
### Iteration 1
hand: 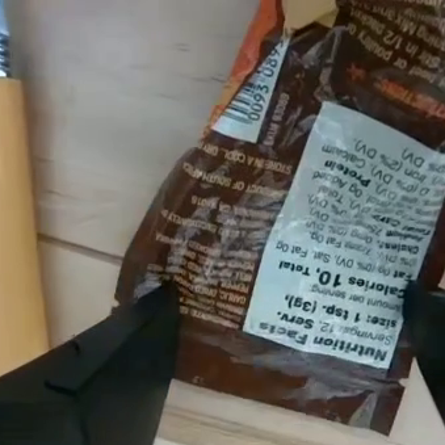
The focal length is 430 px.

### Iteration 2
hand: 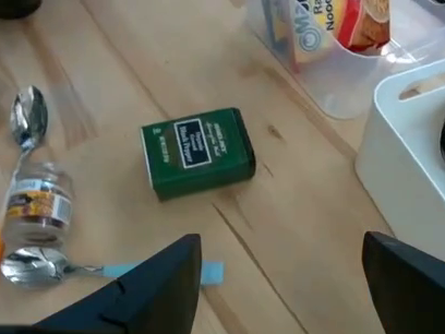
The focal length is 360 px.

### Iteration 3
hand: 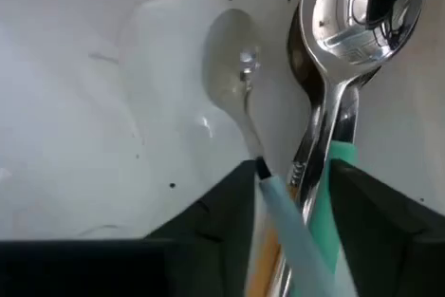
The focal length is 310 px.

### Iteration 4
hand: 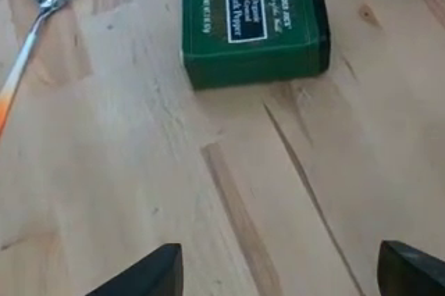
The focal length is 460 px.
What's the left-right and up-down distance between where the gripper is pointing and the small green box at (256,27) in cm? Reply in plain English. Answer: 0.6 centimeters to the left and 5.3 centimeters up to line up with the small green box at (256,27).
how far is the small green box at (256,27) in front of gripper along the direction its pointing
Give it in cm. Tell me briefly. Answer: Something like 16.7 centimeters.
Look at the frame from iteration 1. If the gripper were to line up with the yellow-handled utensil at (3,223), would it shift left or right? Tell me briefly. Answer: left
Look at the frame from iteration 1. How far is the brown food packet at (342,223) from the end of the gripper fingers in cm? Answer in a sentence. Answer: I estimate 2.5 centimeters.
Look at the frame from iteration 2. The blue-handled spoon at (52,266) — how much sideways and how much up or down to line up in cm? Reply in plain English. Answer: 15.4 centimeters to the left and 7.9 centimeters down, then it's aligned.
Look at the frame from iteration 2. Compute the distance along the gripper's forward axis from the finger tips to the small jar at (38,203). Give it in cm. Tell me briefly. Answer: Close to 12.7 centimeters.
